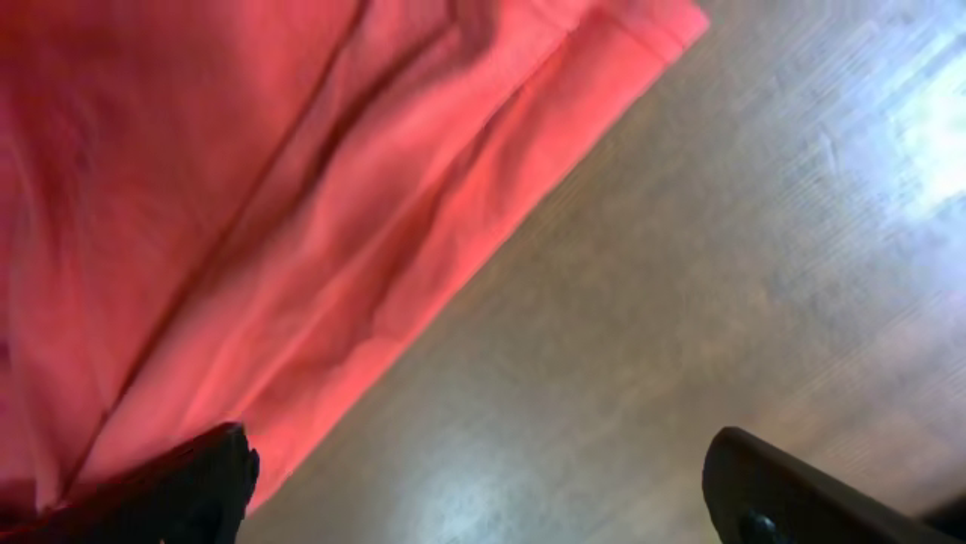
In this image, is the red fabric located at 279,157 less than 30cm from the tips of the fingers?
Yes
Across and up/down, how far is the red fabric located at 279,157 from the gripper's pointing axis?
7.5cm to the left, then 3.4cm up
